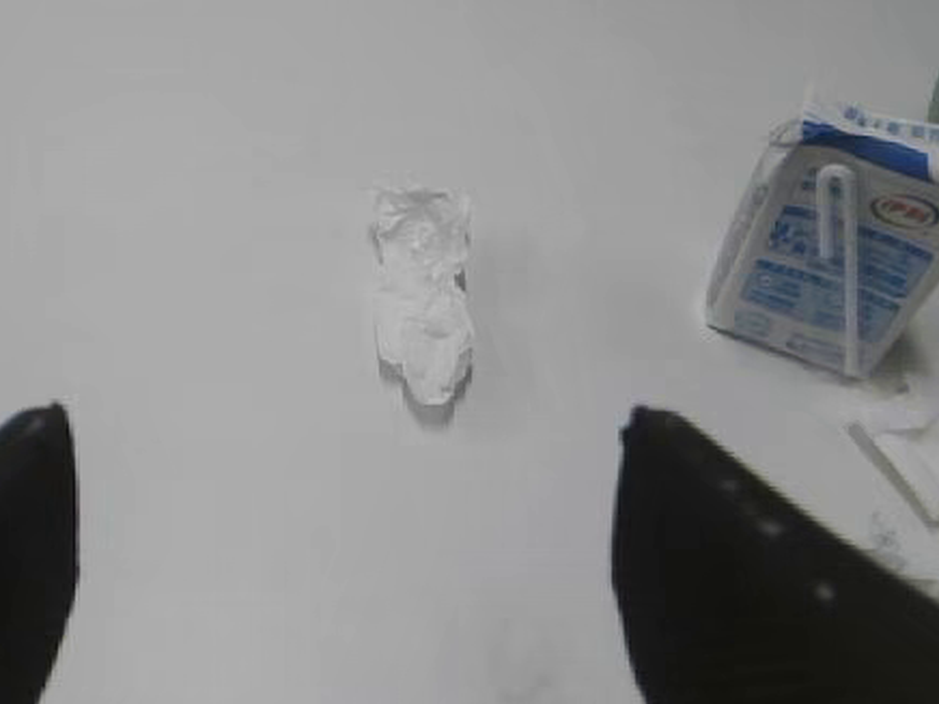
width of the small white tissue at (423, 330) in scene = 37 millimeters
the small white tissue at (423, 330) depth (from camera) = 415 millimeters
